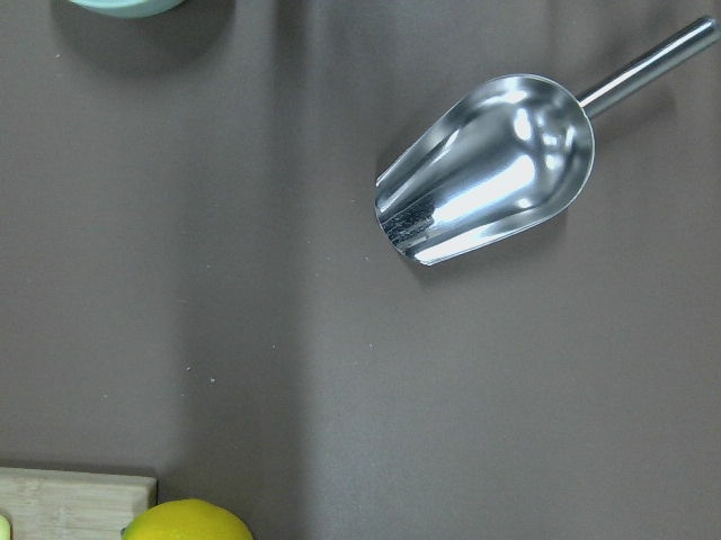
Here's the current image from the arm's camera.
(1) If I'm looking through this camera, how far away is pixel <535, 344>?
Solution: 372mm
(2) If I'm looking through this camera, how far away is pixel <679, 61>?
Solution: 330mm
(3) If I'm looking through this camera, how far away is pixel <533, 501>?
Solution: 374mm
